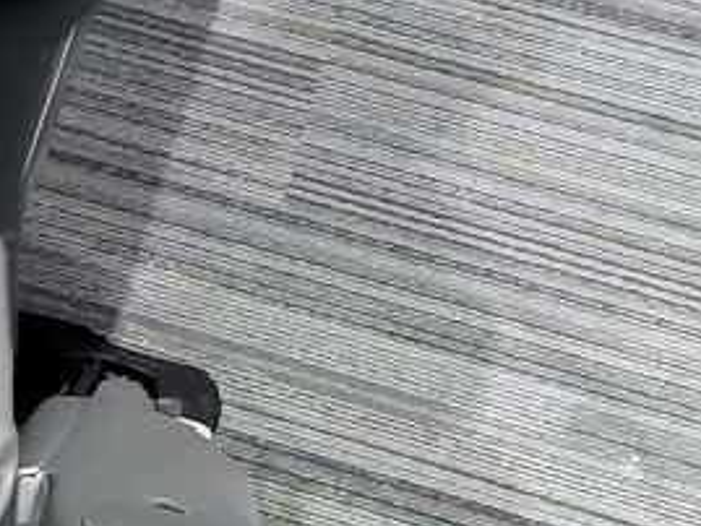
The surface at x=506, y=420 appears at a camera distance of 56cm.
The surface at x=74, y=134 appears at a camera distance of 55cm.
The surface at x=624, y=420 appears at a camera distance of 56cm.
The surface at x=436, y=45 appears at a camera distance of 57cm.
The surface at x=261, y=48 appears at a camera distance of 56cm.
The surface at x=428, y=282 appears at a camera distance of 56cm.
